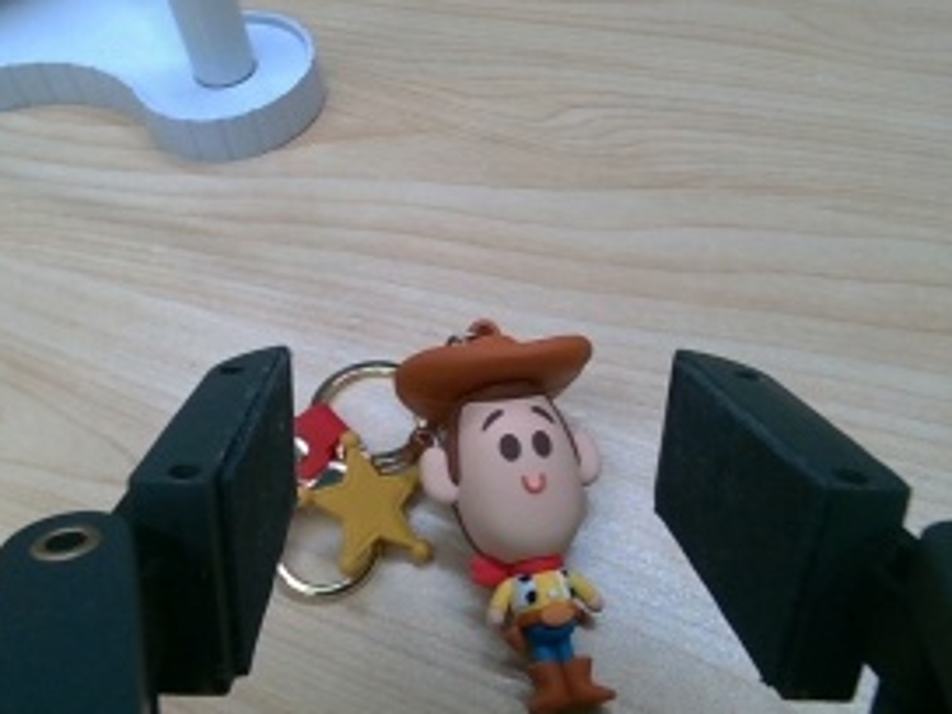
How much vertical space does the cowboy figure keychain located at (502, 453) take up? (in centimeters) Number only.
3.1
